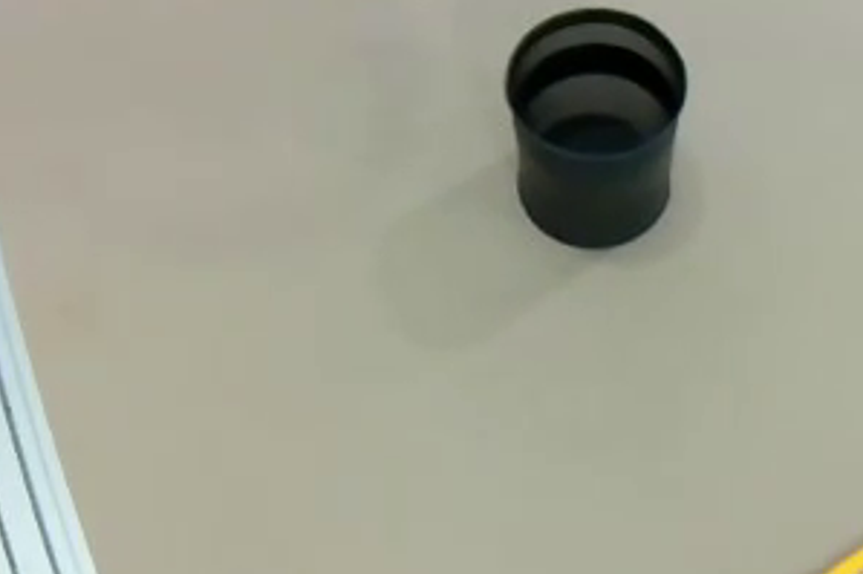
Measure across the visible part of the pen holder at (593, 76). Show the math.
Physical span ≈ 12.0 cm
Edge pixels: (596, 10), (596, 246)
Span in the image = 246 - 10 = 236 px
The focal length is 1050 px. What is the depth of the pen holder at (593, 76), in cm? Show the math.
Distance from the camera = focal length × physical span / span in the image = 1050 × 12.0 / 236 = 53.4 cm
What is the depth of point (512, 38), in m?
0.592
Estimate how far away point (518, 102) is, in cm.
50.2
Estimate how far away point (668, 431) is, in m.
0.511
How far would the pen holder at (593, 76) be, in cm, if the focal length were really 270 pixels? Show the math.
Distance from the camera = focal length × physical span / span in the image = 270 × 12.0 / 236 = 13.7 cm
